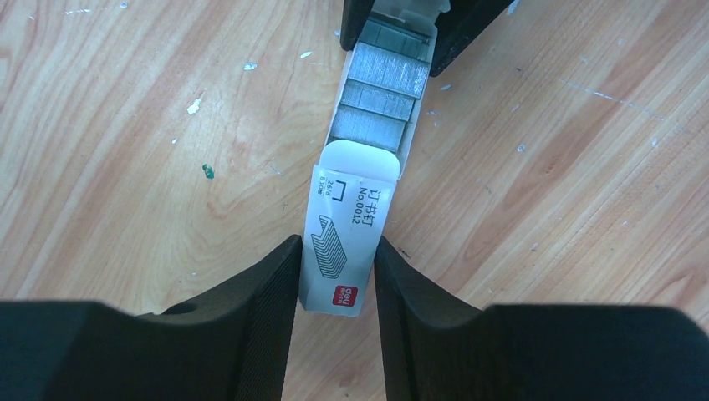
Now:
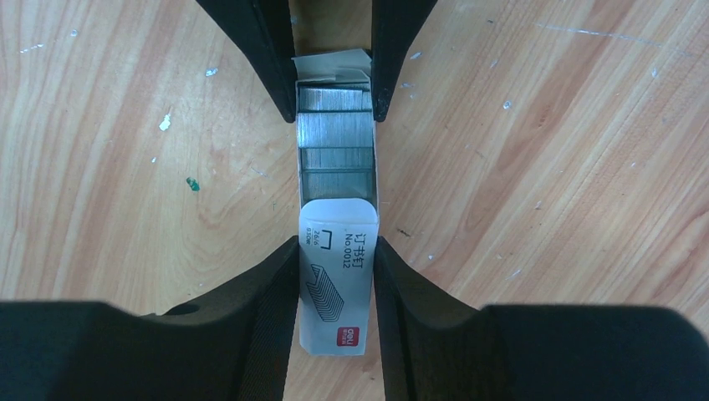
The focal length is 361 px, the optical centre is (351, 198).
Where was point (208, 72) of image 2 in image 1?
[247, 66]
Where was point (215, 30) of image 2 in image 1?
[262, 28]
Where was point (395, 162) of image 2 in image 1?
[408, 183]
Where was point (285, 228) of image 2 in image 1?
[290, 230]
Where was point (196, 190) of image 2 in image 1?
[211, 177]
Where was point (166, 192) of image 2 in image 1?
[180, 175]
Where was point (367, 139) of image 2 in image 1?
moved
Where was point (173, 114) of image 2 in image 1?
[204, 99]
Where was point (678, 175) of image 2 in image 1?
[663, 240]
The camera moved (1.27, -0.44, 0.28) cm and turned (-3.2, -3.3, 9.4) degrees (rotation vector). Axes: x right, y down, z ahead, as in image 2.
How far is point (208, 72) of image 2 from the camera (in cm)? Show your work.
Same point in image 1: (247, 66)
Lens distortion: small
Corrected for the turn = (247, 66) rotated by (3.2, 3.3, -9.4) degrees = (245, 62)
Shift in x = 245 - 208 = 37 px
Pixels from centre = 245 - 351 = -106 px
Depth = (focal length * move right - pixels from centre * move ahead) / shift = (361 * 1.27 - (-106) * 0.28) / 37 = (458.47 - (-29.68)) / 37 = 488.15 / 37 = 13.2 cm
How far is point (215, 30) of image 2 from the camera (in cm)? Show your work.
Same point in image 1: (262, 28)
Lens distortion: small
Corrected for the turn = (262, 28) rotated by (3.2, 3.3, -9.4) degrees = (253, 21)
Shift in x = 253 - 215 = 38 px
Pixels from centre = 253 - 351 = -98 px
Depth = (focal length * move right - pixels from centre * move ahead) / shift = (361 * 1.27 - (-98) * 0.28) / 38 = (458.47 - (-27.44)) / 38 = 485.91 / 38 = 12.8 cm
